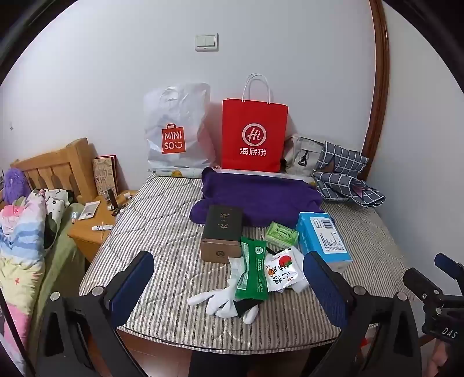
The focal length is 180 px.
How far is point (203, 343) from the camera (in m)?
0.223
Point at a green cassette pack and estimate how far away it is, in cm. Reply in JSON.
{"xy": [281, 233], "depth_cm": 40.4}
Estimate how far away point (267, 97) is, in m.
0.612
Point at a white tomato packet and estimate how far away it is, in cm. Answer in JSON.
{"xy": [279, 268], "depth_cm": 27.9}
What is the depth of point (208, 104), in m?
0.550
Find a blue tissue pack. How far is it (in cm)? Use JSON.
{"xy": [324, 240], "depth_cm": 33.9}
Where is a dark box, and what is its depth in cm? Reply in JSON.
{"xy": [221, 232], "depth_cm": 34.8}
